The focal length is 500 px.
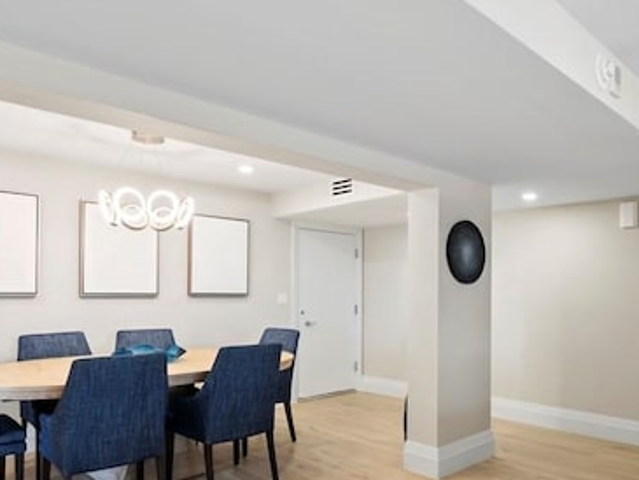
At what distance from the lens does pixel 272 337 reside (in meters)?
4.51

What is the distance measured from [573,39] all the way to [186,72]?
144 centimetres

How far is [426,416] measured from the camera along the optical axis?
128 inches

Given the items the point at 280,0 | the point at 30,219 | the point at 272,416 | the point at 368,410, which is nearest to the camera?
the point at 280,0

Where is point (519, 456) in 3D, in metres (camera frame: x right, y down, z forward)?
(1.51, 1.64, 3.53)

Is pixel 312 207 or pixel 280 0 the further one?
pixel 312 207

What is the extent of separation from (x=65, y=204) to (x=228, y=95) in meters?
2.69

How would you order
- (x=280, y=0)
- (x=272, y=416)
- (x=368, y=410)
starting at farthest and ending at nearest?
(x=368, y=410)
(x=272, y=416)
(x=280, y=0)

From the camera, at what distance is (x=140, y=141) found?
134 inches

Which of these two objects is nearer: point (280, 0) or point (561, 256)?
point (280, 0)

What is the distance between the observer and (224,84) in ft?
6.81

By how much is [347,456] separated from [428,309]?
1299 mm

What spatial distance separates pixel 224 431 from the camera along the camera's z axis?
2.95m

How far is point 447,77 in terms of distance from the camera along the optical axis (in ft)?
6.20

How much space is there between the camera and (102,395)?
2.52 m

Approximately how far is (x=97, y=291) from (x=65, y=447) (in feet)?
6.72

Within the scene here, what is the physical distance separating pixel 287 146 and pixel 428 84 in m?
0.82

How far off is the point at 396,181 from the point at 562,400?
107 inches

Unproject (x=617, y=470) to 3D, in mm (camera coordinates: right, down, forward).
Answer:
(2075, 1602, 3177)

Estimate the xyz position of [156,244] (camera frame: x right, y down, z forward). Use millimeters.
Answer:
(-1442, 61, 4715)

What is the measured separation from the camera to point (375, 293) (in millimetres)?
6096

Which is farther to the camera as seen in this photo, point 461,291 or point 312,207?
point 312,207

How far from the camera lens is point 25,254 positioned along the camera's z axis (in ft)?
13.3
